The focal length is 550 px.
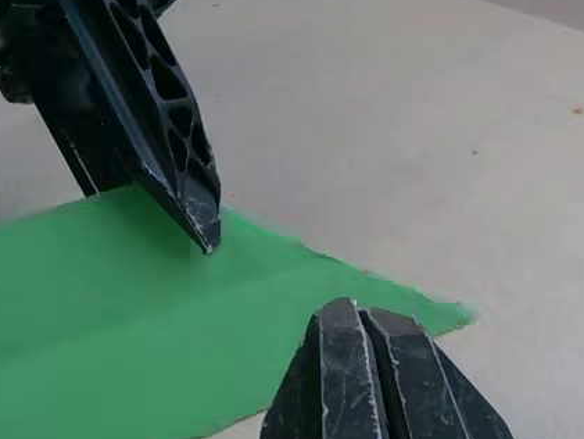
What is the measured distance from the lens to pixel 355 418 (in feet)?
0.203

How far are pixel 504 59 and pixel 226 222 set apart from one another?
0.572 ft

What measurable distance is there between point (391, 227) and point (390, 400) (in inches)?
5.22

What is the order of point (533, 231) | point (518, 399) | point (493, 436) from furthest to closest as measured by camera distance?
point (533, 231) → point (518, 399) → point (493, 436)

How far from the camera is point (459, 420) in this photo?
0.063 m

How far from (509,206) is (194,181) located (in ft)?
0.372

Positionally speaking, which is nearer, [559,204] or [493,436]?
[493,436]

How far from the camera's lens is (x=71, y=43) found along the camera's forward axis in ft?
0.497

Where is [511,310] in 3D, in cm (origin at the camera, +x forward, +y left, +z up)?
(16.2, -6.7, -2.8)

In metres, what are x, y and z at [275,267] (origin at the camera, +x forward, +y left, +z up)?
(0.164, 0.005, -0.015)

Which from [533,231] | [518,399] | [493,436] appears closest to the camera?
[493,436]

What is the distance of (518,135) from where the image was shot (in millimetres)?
220

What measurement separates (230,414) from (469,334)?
73mm

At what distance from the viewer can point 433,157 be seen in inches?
8.63

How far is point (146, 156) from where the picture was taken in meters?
0.148

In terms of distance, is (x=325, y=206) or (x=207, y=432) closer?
(x=207, y=432)

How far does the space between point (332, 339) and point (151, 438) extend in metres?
0.087

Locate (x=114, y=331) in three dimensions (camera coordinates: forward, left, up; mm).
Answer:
(150, 48, -31)

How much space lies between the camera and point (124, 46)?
147mm

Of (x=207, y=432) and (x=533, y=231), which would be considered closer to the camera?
(x=207, y=432)

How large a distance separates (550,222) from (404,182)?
0.056m

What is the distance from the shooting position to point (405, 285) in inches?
6.73

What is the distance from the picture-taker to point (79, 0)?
14.9 cm
